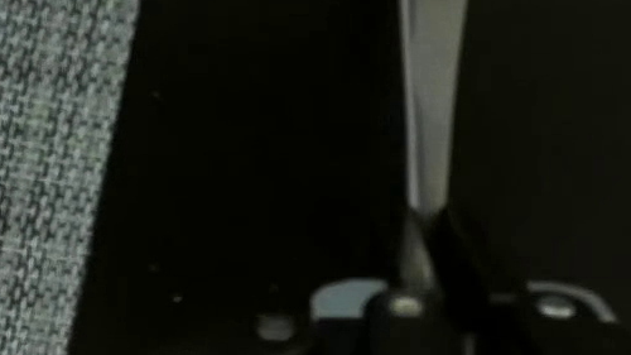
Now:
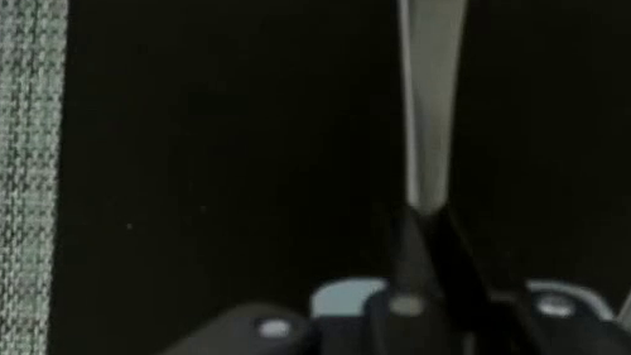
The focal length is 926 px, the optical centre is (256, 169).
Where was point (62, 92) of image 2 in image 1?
[114, 119]
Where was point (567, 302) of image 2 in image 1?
on the gripper
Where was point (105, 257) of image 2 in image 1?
[140, 335]
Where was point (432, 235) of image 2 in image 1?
on the gripper
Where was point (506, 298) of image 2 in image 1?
on the gripper
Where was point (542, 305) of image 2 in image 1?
on the gripper
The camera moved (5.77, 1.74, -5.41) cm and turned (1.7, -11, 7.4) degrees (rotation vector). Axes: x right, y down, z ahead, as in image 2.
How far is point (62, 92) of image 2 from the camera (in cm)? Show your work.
Match in image 1: (114, 119)
Lens distortion: small
Corrected for the turn = (114, 119) rotated by (-1.7, 11, -7.4) degrees = (289, 154)
Disparity in x = 289 − 62 = 227 px
Pixels from centre = 289 − 256 = 33 px
Depth = (focal length × move right − pixels from centre × move ahead) / disparity = (926 × 5.77 − 33 × (-5.41)) / 227 = (5343.02 − (-178.53)) / 227 = 5521.55 / 227 = 24.3 cm
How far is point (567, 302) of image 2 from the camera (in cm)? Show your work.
Match in image 1: it moves with the camera, so can't triangulate
Depth by eye ≈ 12.9 cm
